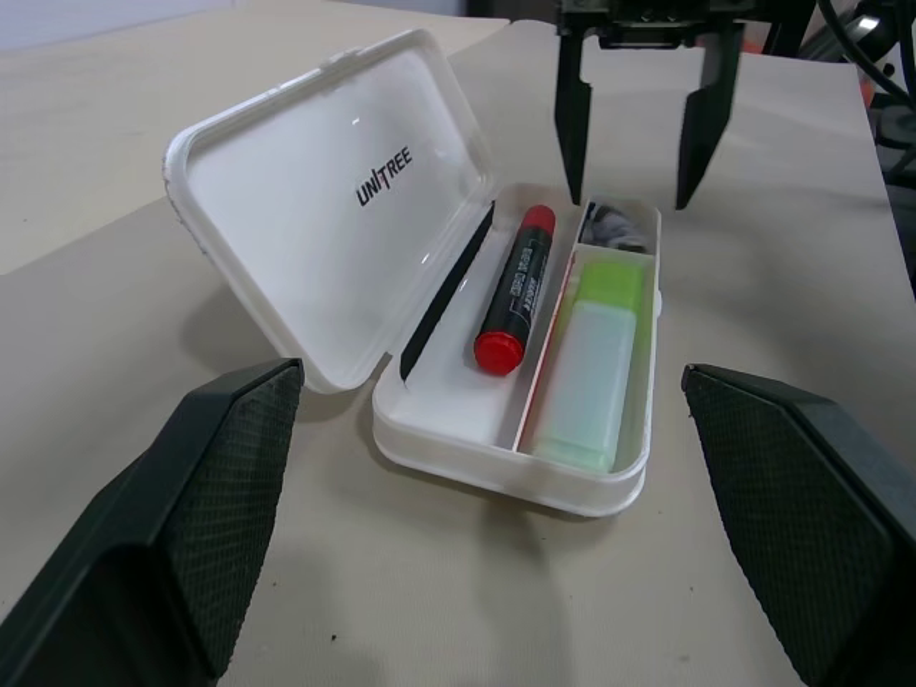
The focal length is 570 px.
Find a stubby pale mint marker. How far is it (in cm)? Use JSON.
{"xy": [590, 358], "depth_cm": 20.3}
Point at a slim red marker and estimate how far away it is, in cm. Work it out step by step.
Position in the image: (513, 288)
Opposite edges: (498, 284), (539, 297)
Size in pixels = sqrt((539 - 498)^2 + (297 - 284)^2) = 43 px
True size: about 1.8 cm
Depth = focal length * true size / size in pixels = 570 * 1.8 / 43 = 23.9 cm
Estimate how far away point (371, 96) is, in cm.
23.2
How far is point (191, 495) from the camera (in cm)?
6.3
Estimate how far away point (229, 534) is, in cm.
7.1
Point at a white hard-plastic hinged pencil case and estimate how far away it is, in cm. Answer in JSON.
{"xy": [342, 213], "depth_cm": 20.1}
